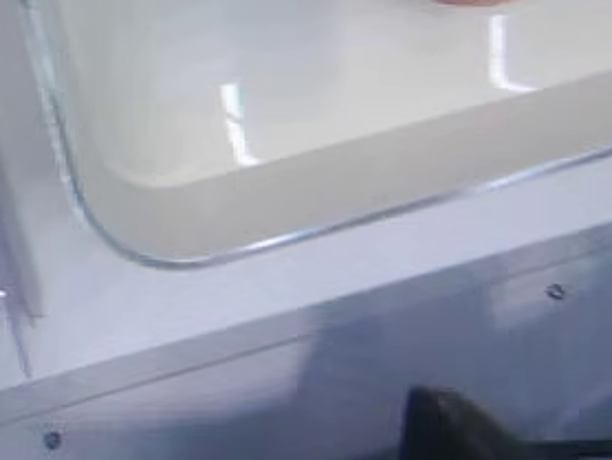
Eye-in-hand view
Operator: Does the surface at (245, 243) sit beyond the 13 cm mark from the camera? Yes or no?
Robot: Yes
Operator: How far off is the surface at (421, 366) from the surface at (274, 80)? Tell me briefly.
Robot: Somewhere around 37.6 cm.
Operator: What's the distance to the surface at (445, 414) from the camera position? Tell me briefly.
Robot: Roughly 11.2 cm.
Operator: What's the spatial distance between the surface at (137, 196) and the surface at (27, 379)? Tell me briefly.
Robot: 5.9 cm
